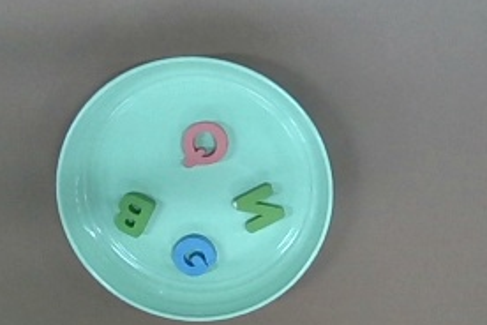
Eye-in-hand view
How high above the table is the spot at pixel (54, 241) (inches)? About 0.0 inches
